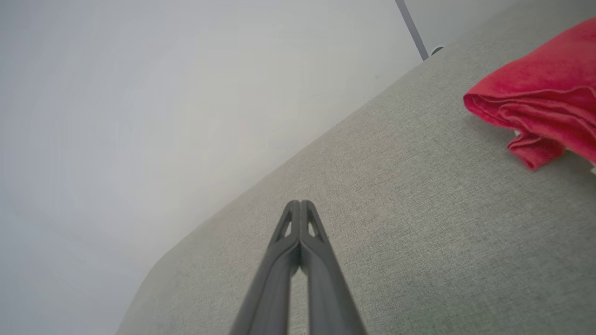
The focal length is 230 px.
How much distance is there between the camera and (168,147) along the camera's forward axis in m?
0.66

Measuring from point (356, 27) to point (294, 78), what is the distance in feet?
0.58

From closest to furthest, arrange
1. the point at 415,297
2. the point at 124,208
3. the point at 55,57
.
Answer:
the point at 415,297 → the point at 55,57 → the point at 124,208

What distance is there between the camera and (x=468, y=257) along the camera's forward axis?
0.15 meters

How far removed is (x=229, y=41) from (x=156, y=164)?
16.89 inches

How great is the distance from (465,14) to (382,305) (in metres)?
0.62

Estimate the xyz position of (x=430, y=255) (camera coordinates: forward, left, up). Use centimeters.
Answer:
(16.6, -9.7, -6.5)

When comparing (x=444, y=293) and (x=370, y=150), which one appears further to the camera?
(x=370, y=150)

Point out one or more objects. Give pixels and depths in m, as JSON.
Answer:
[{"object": "garment", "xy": [540, 93], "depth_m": 0.140}]

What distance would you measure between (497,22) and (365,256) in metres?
0.37

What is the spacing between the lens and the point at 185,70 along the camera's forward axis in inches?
21.57

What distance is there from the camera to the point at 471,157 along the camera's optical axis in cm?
19.0

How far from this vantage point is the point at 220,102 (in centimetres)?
59.3

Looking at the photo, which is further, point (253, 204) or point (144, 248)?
point (144, 248)

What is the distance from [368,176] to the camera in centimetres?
25.5

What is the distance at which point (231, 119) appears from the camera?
0.62 meters

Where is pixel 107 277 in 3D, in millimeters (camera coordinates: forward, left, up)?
(963, 817, -477)

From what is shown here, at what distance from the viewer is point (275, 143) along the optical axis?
662mm
